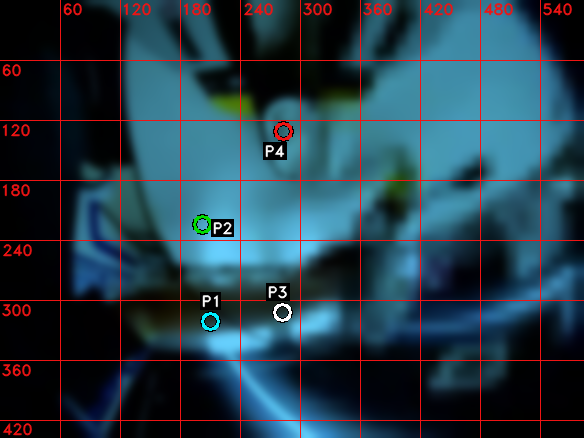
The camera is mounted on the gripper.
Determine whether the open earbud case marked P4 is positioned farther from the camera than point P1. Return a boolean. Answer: false
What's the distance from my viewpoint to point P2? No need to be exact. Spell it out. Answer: three hundred twenty-six millimetres
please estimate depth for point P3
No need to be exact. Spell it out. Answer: two hundred thirty millimetres
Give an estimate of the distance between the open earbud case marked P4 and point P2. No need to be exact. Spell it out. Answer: two hundred eighty-one millimetres
